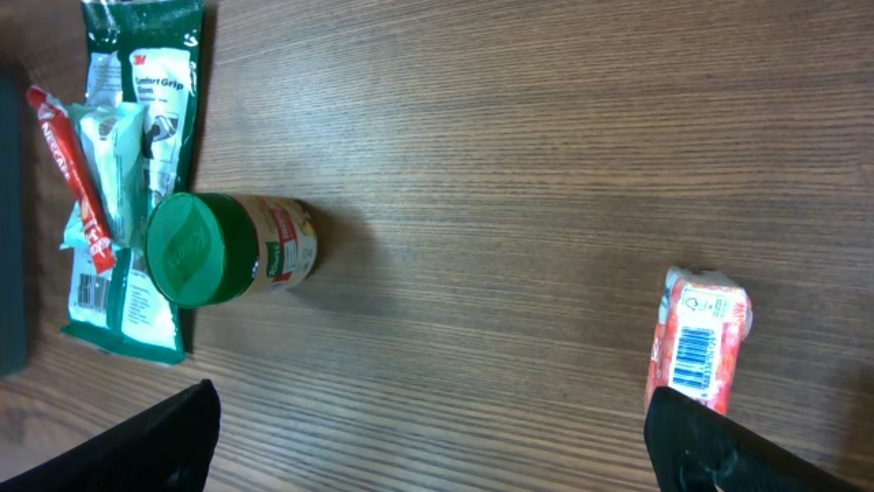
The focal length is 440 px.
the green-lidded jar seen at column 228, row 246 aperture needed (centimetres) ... 6
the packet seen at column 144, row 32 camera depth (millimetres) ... 351
